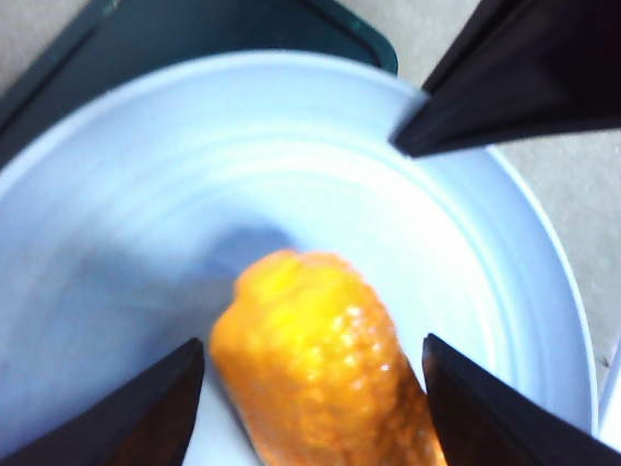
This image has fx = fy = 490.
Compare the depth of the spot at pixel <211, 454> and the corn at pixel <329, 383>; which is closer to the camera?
The corn at pixel <329, 383>.
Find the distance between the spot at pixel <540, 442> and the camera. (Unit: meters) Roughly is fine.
Approx. 0.08 meters.
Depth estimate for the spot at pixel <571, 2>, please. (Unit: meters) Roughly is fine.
Approx. 0.12 meters.
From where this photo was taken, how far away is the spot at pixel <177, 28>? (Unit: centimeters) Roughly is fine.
Approx. 29 centimeters.
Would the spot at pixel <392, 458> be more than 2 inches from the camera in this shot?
Yes.
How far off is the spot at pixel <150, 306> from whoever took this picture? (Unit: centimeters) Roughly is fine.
Approx. 17 centimeters.
